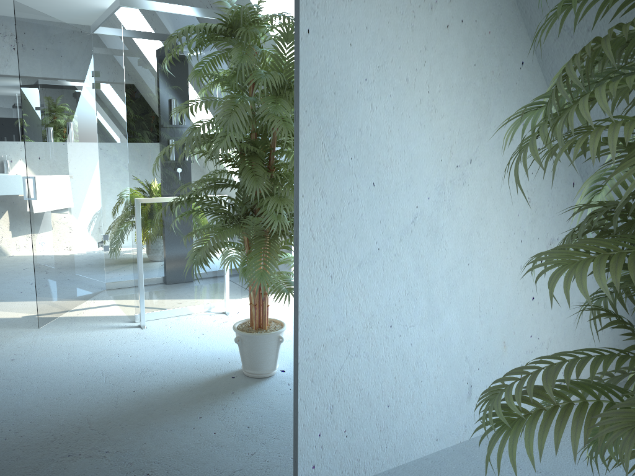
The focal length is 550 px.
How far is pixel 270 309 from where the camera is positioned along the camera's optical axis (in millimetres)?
1725

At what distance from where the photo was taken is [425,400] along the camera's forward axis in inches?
83.8

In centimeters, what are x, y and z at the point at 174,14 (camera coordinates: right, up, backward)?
(-38, 59, -144)

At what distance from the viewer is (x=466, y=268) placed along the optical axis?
7.02ft

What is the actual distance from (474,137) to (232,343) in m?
1.16

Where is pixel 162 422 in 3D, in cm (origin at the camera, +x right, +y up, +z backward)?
(-45, -53, -159)

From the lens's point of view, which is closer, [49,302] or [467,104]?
[49,302]

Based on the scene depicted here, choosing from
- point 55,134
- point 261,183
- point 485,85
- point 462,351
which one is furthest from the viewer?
point 462,351

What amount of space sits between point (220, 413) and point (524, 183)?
1.48 meters

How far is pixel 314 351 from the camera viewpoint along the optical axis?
1.82m

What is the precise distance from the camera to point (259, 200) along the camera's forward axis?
165cm

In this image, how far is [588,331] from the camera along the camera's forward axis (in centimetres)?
265

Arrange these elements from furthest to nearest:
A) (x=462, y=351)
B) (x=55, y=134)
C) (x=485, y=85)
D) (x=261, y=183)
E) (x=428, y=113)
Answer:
(x=462, y=351)
(x=485, y=85)
(x=428, y=113)
(x=261, y=183)
(x=55, y=134)

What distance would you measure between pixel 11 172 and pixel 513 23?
178 cm

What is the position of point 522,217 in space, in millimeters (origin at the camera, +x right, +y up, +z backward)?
(847, 86, -2272)

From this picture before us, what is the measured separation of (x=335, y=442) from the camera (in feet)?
6.31

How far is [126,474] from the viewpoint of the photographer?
1.56 metres

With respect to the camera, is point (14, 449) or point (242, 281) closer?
point (14, 449)

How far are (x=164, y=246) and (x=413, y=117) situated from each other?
95cm

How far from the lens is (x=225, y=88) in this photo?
60.8 inches

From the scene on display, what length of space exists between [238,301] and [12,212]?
2.14ft

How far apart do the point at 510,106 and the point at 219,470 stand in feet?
5.52
